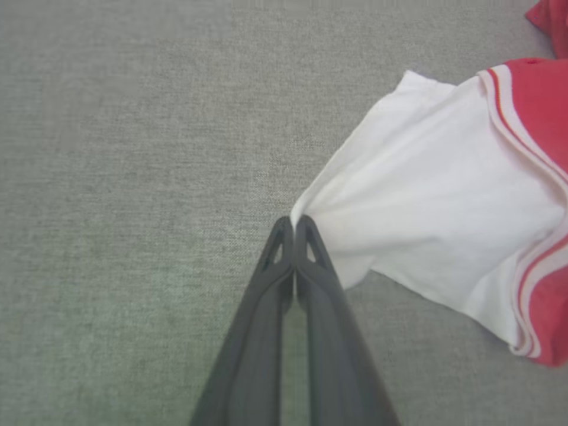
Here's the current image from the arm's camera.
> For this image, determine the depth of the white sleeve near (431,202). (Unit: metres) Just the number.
0.134
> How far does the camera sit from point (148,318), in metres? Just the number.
0.121
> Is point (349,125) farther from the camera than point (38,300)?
yes
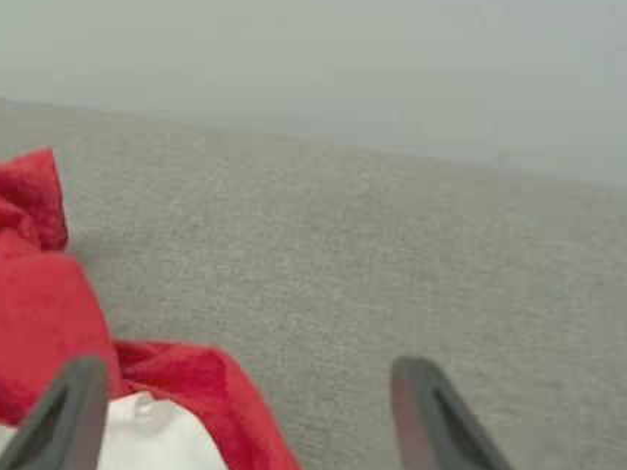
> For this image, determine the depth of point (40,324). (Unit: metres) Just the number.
0.205
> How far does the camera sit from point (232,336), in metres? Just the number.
0.268
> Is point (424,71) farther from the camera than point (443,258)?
yes
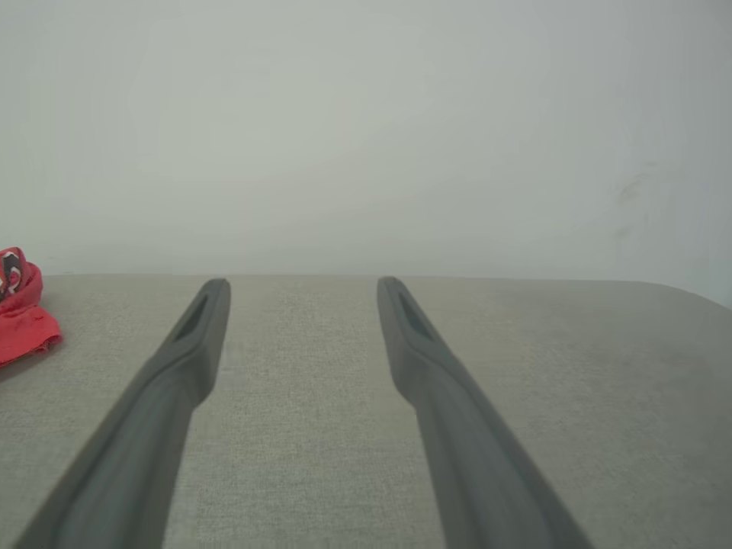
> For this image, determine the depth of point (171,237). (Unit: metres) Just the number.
0.605
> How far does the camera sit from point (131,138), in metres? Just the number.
0.527
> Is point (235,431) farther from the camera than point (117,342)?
no
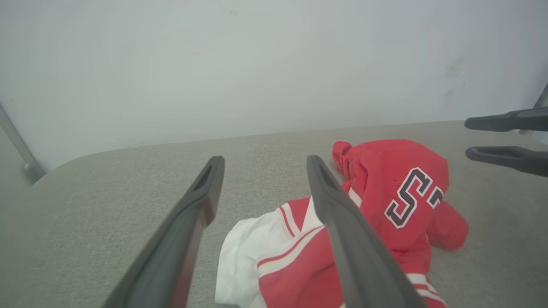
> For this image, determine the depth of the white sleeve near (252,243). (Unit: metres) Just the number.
0.221
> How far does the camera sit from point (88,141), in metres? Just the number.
0.592
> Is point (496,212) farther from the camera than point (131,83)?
no
